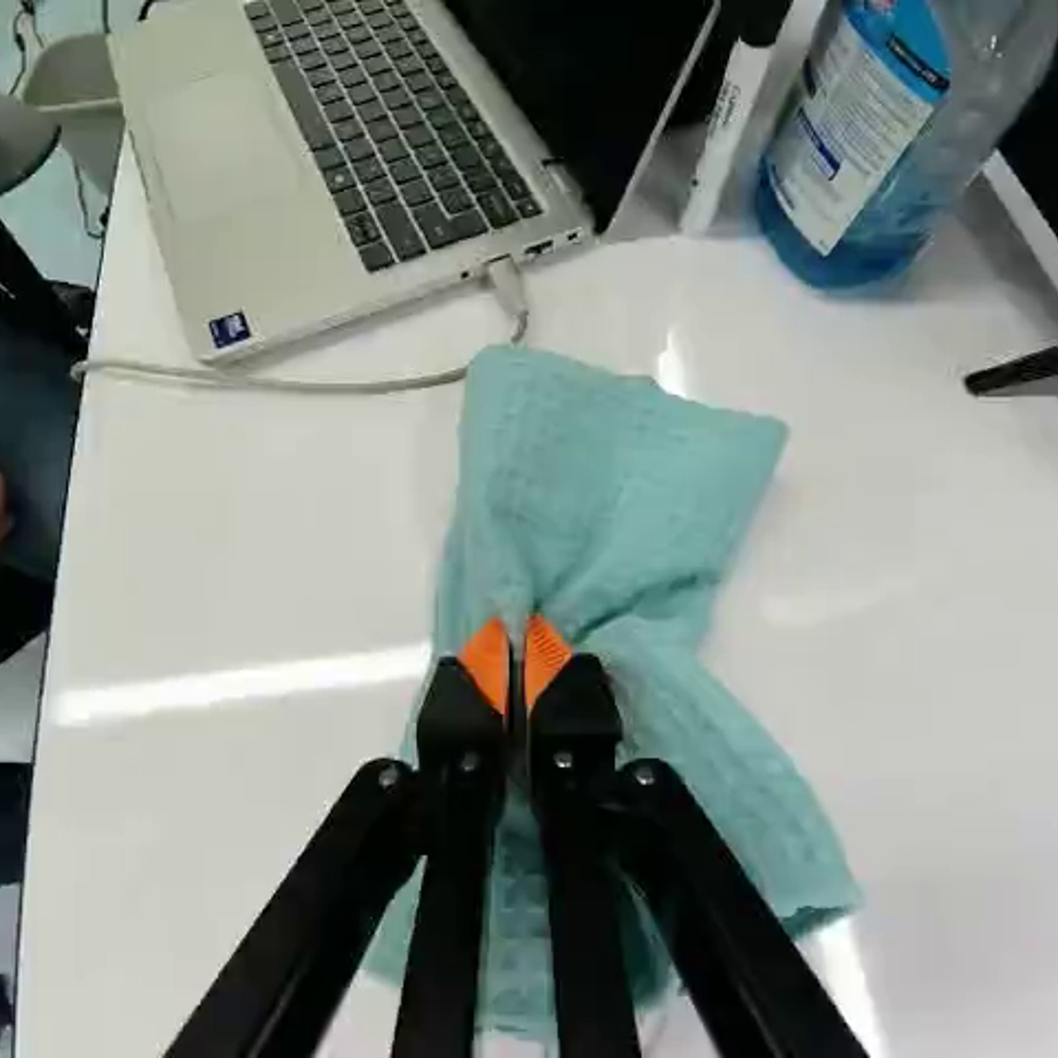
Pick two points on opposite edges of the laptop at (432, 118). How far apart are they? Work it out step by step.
True span ≈ 29.6 cm
Endpoints: (148, 197), (705, 43)
Span in the image = √((705 - 148)² + (197 - 43)²) = 578 px
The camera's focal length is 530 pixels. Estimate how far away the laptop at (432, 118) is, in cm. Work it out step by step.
Depth = focal length × true span / span in the image = 530 × 29.6 / 578 = 27.1 cm
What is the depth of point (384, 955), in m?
0.179
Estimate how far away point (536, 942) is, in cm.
16.1
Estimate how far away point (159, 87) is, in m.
0.323
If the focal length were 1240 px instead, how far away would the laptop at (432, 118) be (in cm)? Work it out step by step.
Depth = focal length × true span / span in the image = 1240 × 29.6 / 578 = 63.5 cm
